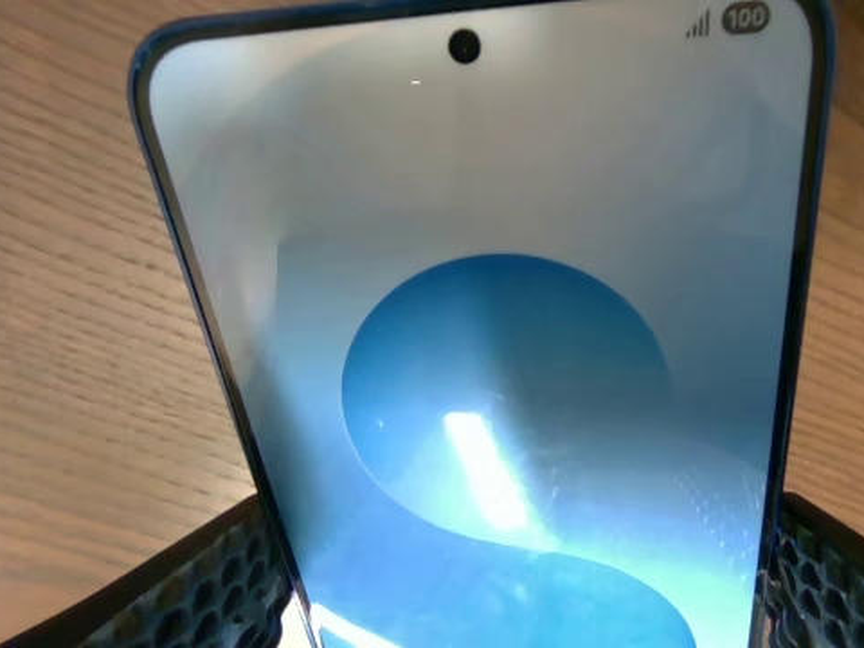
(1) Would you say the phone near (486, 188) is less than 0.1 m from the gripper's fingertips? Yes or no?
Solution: Yes.
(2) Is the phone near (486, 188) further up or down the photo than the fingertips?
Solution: Up.
